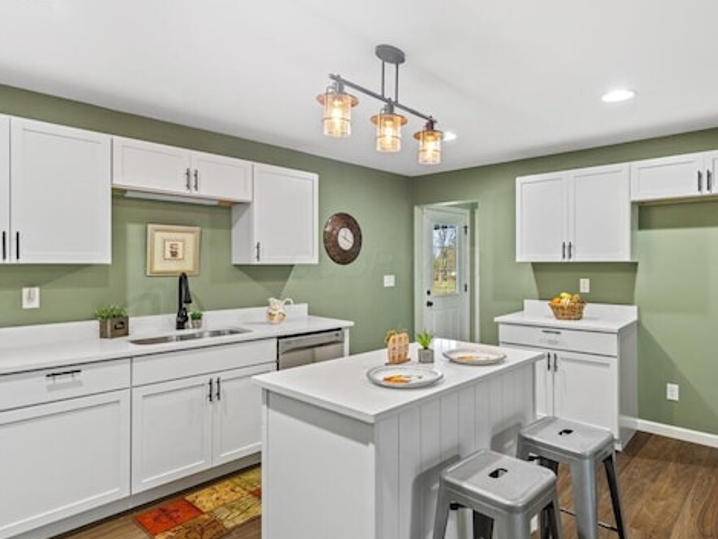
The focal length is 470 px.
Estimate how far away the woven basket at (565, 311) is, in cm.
392.8
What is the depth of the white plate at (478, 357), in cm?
230.1
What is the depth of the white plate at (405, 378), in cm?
196.4
